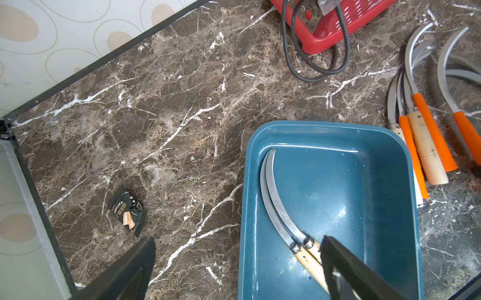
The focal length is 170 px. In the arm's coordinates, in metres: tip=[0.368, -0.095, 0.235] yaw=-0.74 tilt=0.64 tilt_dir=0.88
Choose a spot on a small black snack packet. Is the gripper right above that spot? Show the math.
Small black snack packet: pixel (126, 207)
Spot straight below the gripper: (242, 205)
Offset right in the picture ≈ -0.206 m
Offset up in the picture ≈ -0.011 m
Picture right, in the arm's axes = (cos(yaw), sin(yaw)) = (cos(-0.74), sin(-0.74)) = (0.738, -0.674)
Picture up, in the arm's axes = (-sin(yaw), cos(yaw)) = (0.674, 0.738)
Move = offset right × picture right + offset up × picture up = -0.206 × (0.738, -0.674) + (-0.011) × (0.674, 0.738) = (-0.159, 0.131) m
New position = tip + move = (0.368, -0.095) + (-0.159, 0.131) = (0.209, 0.036) m
Distance to move = √((-0.159)² + 0.131²) = 0.206 m
Lined up (within 0.02 m)? 0.206 ≥ 0.02, so no
